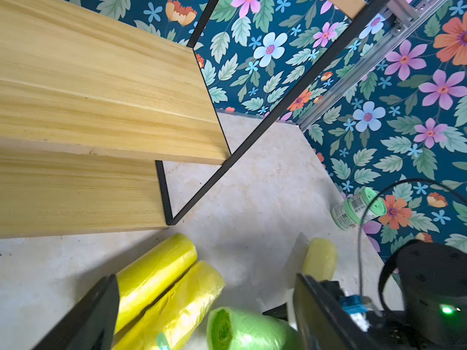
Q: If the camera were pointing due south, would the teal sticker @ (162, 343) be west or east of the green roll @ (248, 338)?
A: east
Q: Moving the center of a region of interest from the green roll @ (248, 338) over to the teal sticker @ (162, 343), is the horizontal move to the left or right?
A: left
